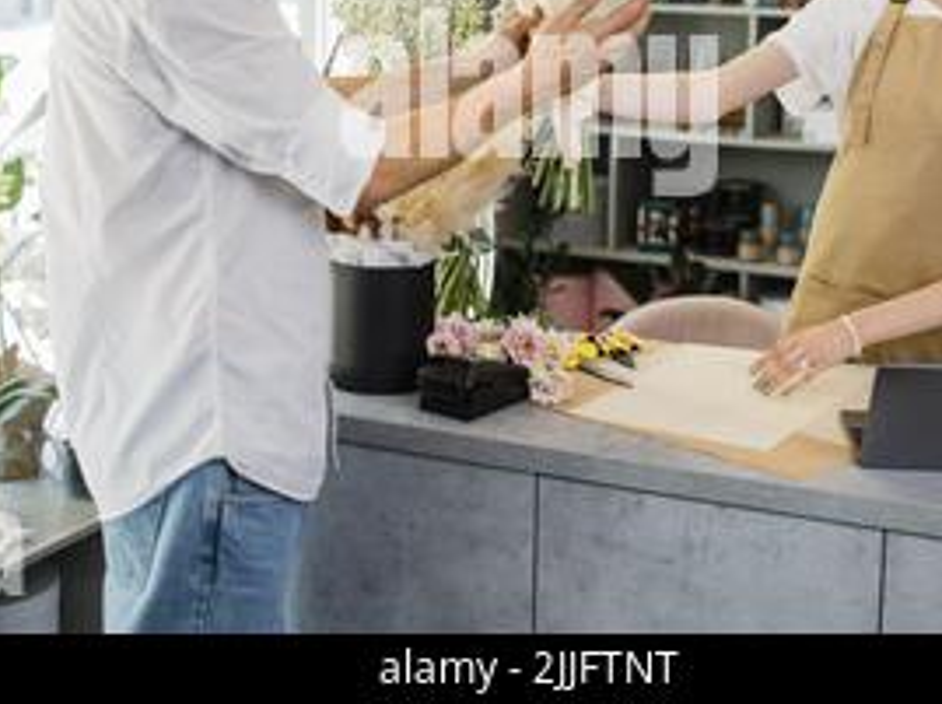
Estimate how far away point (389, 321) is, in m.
2.25
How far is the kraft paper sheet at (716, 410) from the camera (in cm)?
219.5
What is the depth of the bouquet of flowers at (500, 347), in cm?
229.3
